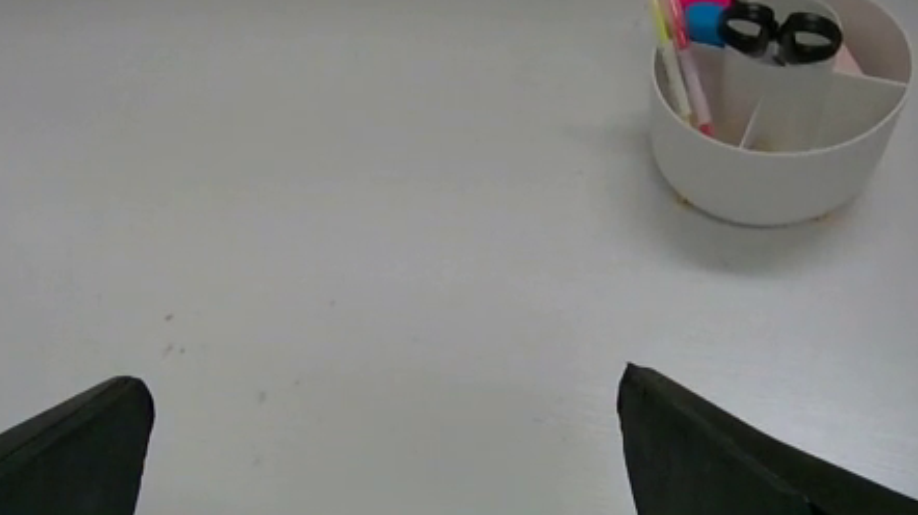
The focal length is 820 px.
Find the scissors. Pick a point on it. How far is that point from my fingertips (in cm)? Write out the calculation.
Where the fingertips would meet: pixel (382, 388), depth ≈ 14.9 cm
Scissors: pixel (811, 38), depth ≈ 47.0 cm
Ahead = object depth - fingertip depth = 47.0 - 14.9 = 32.1 cm
Right of the fingertips ≈ 23.6 cm
Down from the fingertips ≈ -16.0 cm
Total distance = √(ahead² + right² + down²) = √(32.1² + 23.6² + (-16.0)²) = 42.9 cm
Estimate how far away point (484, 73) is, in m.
0.67
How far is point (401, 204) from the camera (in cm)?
62.5
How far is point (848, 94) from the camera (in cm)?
47.6
